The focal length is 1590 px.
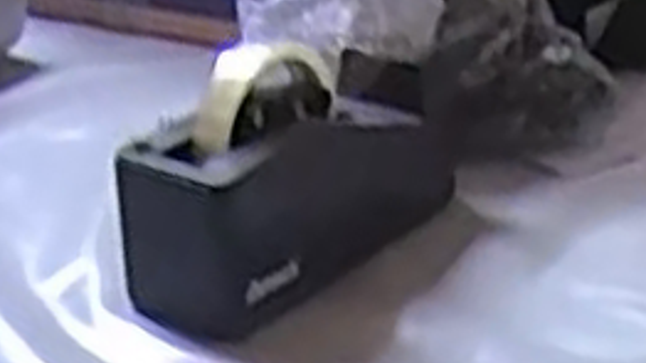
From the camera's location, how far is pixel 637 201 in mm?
906

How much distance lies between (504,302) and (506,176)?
13.8 centimetres

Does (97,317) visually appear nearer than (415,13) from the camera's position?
Yes

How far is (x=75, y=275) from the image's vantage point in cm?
86.2

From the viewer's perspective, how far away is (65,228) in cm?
90.9

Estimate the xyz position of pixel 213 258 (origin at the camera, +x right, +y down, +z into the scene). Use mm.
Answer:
(-53, 37, 777)

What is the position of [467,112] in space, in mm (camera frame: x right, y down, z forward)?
(82, -39, 935)

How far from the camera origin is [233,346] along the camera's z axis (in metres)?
0.782

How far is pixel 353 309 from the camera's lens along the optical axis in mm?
810

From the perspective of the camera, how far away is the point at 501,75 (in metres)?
0.955

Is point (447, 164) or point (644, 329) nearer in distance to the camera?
point (644, 329)

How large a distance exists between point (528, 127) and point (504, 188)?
5.0 centimetres

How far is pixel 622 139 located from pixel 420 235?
0.152 metres

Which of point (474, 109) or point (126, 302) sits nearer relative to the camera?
point (126, 302)

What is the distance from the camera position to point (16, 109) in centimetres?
106.7

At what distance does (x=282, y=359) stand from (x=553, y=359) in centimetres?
12.9

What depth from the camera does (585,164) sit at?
37.09 inches

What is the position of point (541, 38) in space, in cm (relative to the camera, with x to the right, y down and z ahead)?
(13.1, -8.6, 99.1)

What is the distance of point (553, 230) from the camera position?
876mm

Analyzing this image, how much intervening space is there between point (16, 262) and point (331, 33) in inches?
9.03

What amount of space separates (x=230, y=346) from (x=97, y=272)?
0.114 m
